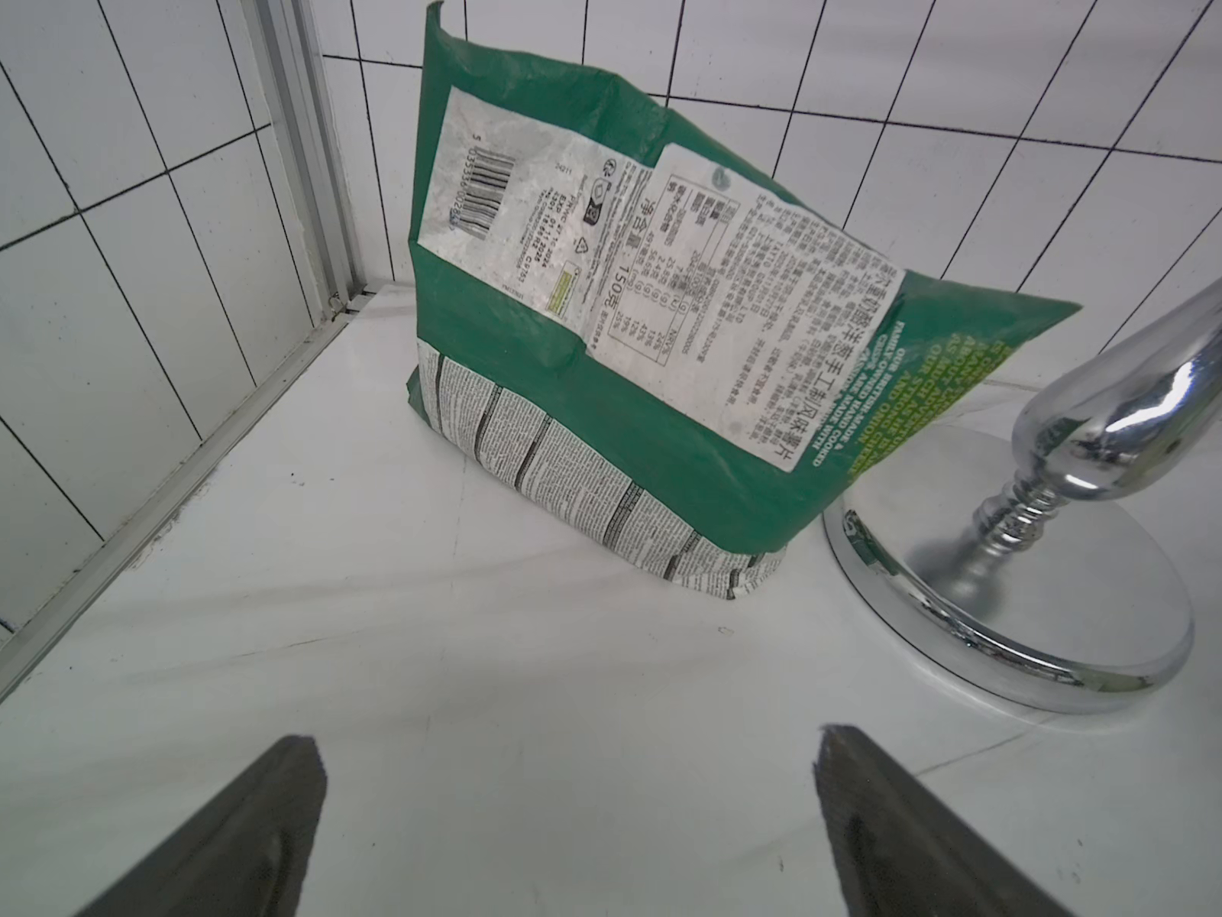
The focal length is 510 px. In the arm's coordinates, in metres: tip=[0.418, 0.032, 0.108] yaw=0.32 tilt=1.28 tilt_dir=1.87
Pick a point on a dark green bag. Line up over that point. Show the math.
Dark green bag: pixel (678, 361)
Where the gripper would land: (518, 865)
Gap right in the image ≈ 0.054 m
Gap up in the image ≈ 0.132 m
Image right, in the arm's axes = (cos(yaw), sin(yaw)) = (cos(0.32), sin(0.32)) = (0.949, 0.315)
Image up, in the arm's axes = (-sin(yaw), cos(yaw)) = (-0.315, 0.949)
Move = gap right × image right + gap up × image up = 0.054 × (0.949, 0.315) + 0.132 × (-0.315, 0.949) = (0.010, 0.142) m
New position = tip + move = (0.418, 0.032) + (0.010, 0.142) = (0.428, 0.174) m
Length of the move = √(0.010² + 0.142²) = 0.142 m
Lined up to begin with (within 0.02 m)? 0.142 ≥ 0.02, so no
